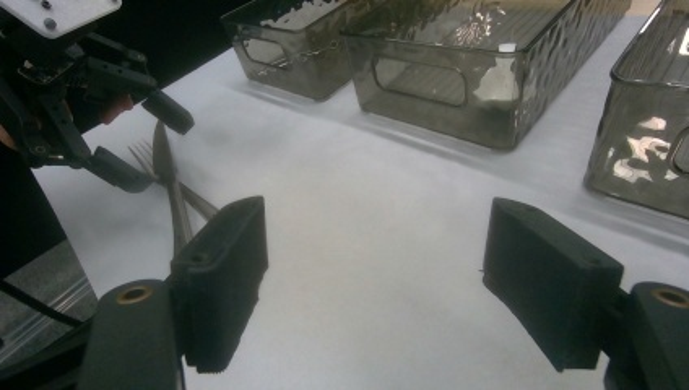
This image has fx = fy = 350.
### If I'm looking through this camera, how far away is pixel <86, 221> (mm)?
329 mm

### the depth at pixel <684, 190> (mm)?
178 mm

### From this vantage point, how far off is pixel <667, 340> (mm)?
52 mm

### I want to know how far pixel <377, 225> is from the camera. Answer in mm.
241 mm

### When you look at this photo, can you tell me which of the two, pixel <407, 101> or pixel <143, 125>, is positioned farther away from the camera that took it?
pixel <143, 125>

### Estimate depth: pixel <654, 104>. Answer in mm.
162 mm

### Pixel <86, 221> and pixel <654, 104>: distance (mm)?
424 mm

